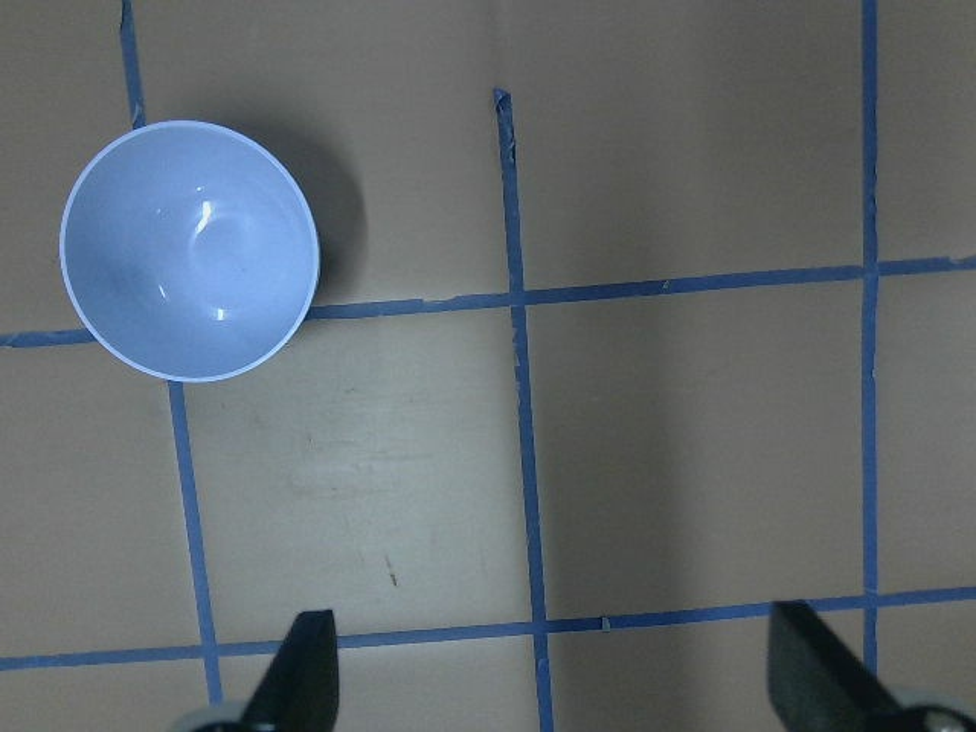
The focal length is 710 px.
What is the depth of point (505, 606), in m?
0.51
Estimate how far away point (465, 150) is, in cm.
46.5
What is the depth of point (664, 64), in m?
0.46
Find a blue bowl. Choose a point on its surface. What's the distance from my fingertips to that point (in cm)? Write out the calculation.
Where the fingertips would meet: at (546, 621), depth ≈ 16.0 cm
Blue bowl: at (191, 243), depth ≈ 46.9 cm
Ahead = object depth − fingertip depth = 46.9 − 16.0 = 30.9 cm
Right of the fingertips ≈ -21.3 cm
Down from the fingertips ≈ -13.9 cm
Total distance = √(ahead² + right² + down²) = √(30.9² + (-21.3)² + (-13.9)²) = 40.0 cm
